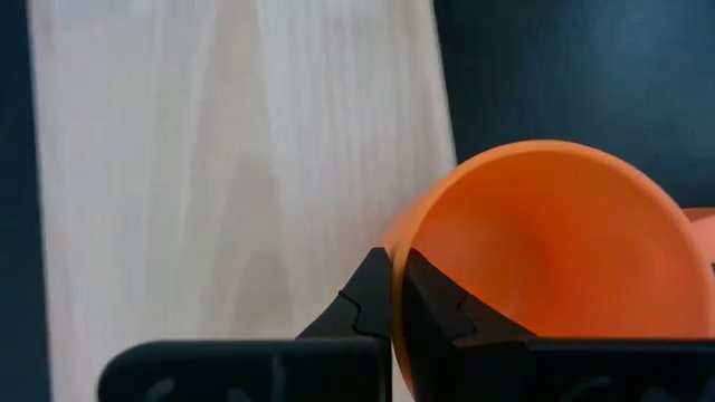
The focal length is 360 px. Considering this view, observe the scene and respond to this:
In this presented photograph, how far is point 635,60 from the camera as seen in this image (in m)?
0.251

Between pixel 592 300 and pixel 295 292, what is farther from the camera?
pixel 295 292

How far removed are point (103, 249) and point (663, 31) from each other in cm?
37.4

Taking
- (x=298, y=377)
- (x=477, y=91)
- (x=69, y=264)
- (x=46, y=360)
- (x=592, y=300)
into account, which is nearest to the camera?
(x=298, y=377)

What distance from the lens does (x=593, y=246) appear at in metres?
0.120

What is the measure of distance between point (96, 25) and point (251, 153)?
0.094 metres

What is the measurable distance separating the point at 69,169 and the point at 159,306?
75 millimetres

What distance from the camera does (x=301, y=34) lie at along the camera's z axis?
0.186 metres

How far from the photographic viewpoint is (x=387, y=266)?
0.296 ft

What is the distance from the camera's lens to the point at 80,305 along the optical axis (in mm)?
158

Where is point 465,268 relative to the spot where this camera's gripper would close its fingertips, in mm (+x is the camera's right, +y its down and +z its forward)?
(31, 6, 34)

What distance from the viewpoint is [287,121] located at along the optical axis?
0.182 metres

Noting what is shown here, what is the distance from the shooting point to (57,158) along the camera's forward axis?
6.40 inches

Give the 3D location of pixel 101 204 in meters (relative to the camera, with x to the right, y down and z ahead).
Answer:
(-0.118, 0.000, 0.163)

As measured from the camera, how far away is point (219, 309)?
167 mm

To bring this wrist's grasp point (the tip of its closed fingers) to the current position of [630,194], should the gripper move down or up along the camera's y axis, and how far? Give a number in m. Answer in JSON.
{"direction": "up", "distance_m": 0.022}

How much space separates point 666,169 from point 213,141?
0.293 meters

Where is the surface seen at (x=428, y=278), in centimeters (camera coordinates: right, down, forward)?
(1.6, 1.7, 8.3)

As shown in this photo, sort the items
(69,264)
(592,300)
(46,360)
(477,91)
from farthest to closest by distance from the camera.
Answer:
1. (477,91)
2. (46,360)
3. (69,264)
4. (592,300)

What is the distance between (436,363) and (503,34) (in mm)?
238

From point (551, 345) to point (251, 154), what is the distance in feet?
0.538

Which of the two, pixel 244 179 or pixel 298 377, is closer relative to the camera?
pixel 298 377

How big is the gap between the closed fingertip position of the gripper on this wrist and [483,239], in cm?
5.1

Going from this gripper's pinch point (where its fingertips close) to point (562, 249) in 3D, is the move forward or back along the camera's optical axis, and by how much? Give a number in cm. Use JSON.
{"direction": "forward", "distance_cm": 2.1}

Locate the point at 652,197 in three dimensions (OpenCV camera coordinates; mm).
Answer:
(79, -2, 96)

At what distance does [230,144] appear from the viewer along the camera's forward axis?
0.176m

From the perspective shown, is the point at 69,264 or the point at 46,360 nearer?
the point at 69,264
